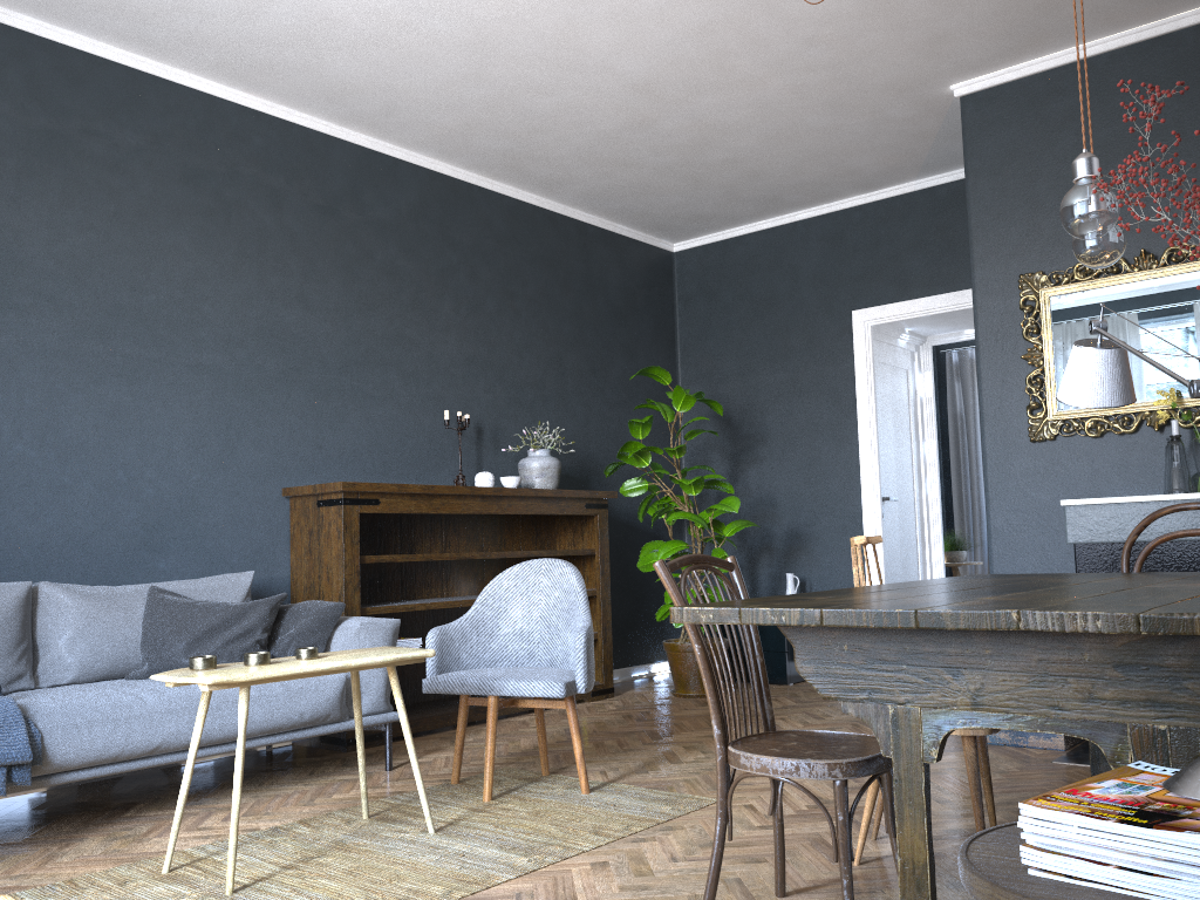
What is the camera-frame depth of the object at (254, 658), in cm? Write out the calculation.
Edges: (189, 663), (318, 654)
True span across the line of sight ~ 36.4 cm
Span in the image = sqrt((318 - 189)**2 + (663 - 654)**2) = 129 px
Focal length ~ 1040 px
Depth = focal length * true span / span in the image = 1040 * 36.4 / 129 = 293.5 cm
